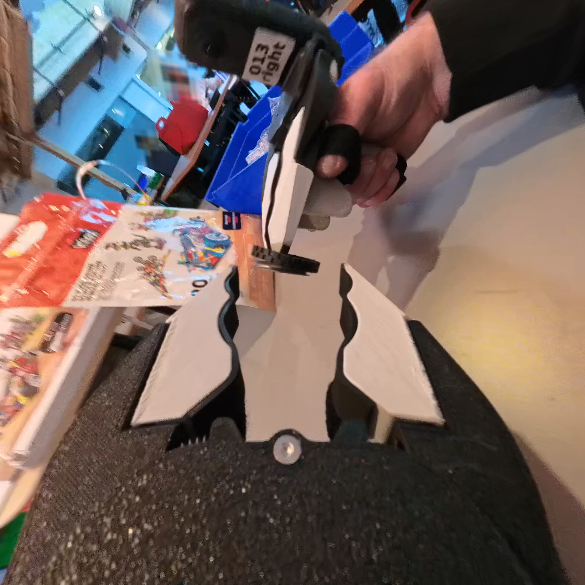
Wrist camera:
As for the point at (214, 2) and the point at (11, 54), the farther away is the point at (11, 54).
The range from the camera to the point at (184, 23) is 15 cm.
Of the pair the point at (298, 23) and the point at (117, 313), the one farther out is the point at (117, 313).
The segment joining the point at (214, 2) and the point at (10, 508) has a length of 46 cm.
Between the point at (10, 508) and the point at (223, 121), the more distant from the lens is the point at (223, 121).
The segment joining the point at (117, 313) and the point at (298, 23) has a length of 36 cm.
Straight-line distance, the point at (223, 121) to the point at (11, 54): 409 cm.
